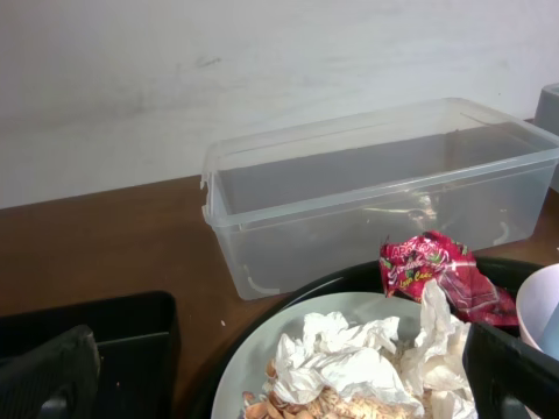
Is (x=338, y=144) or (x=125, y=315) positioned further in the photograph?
(x=338, y=144)

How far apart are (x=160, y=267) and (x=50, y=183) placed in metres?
0.335

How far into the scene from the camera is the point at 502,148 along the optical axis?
394 millimetres

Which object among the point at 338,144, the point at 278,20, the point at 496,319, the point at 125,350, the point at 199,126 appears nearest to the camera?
the point at 496,319

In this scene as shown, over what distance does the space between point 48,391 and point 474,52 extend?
2.217 ft

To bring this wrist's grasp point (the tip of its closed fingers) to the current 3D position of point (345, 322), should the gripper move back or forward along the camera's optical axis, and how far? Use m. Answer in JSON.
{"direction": "forward", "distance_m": 0.186}

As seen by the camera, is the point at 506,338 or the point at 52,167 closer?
the point at 506,338

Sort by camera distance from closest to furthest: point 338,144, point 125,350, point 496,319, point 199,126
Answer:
point 496,319, point 125,350, point 338,144, point 199,126

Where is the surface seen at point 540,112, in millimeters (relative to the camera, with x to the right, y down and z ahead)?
(313, -117, 446)

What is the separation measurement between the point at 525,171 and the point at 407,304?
15.1 cm

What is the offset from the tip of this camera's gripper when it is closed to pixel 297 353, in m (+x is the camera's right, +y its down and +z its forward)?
(0.012, 0.060, 0.152)

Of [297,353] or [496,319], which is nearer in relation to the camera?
[297,353]

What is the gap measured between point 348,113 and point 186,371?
1.509ft

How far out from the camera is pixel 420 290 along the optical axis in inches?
11.22

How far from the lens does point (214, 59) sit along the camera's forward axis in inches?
21.93

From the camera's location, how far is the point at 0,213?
615 millimetres

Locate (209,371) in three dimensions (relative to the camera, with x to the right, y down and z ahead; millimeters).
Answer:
(-55, 127, 294)

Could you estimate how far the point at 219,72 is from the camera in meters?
0.566

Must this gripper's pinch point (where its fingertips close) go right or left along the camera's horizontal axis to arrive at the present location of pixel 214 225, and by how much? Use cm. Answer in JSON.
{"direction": "left", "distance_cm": 5.0}

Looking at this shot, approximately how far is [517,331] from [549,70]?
522 millimetres

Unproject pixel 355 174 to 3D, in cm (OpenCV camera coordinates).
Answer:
(9.8, -4.6, 48.8)

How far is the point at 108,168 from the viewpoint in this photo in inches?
24.46

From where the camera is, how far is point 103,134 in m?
0.595

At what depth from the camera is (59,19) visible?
0.517 meters

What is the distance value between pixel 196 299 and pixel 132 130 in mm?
345

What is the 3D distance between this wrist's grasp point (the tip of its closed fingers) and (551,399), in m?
0.056

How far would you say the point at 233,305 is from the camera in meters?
0.353
